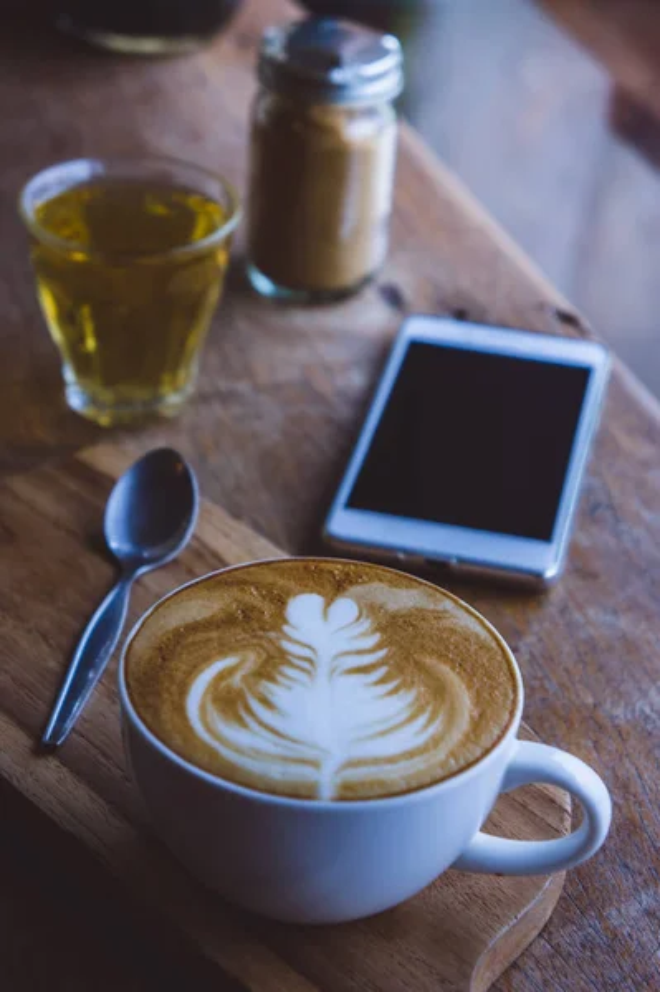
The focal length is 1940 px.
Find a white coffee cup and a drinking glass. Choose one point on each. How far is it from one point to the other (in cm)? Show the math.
White coffee cup: at (354, 832), depth ≈ 50.7 cm
Drinking glass: at (129, 278), depth ≈ 69.5 cm
Difference in the image plane ≈ 18.3 cm
Depth difference = 69.5 - 50.7 = 18.8 cm
Straight-line distance = √(difference in the image plane² + depth difference²) = √(18.3² + 18.8²) = 26.2 cm
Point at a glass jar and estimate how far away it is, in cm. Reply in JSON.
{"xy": [321, 157], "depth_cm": 76.0}
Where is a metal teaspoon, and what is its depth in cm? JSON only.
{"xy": [138, 551], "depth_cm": 65.3}
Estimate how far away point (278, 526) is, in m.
0.681
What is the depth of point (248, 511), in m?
0.688
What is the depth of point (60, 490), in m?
0.680
